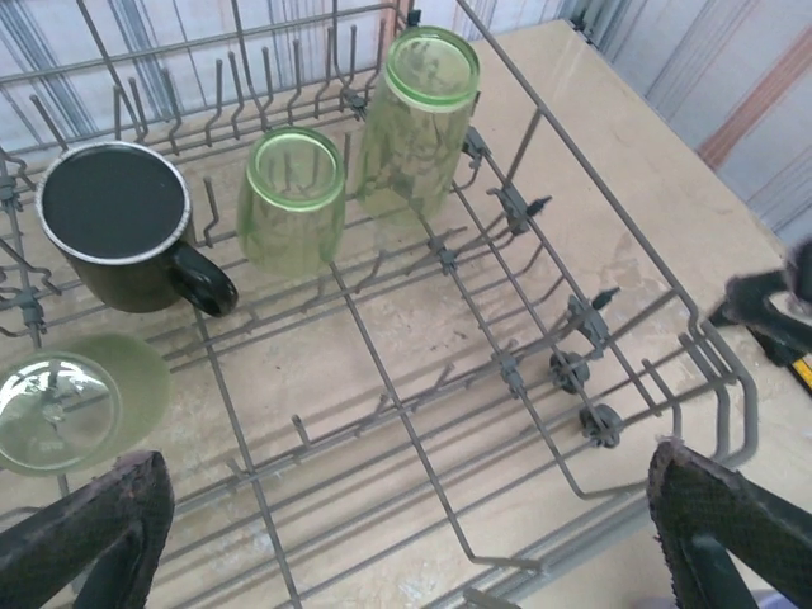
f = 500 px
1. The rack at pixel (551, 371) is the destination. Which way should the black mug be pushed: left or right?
right
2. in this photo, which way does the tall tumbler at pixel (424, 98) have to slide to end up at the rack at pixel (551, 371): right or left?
right
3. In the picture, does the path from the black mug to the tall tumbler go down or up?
up
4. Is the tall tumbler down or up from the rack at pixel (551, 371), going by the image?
up
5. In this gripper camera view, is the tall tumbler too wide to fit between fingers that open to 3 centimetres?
yes
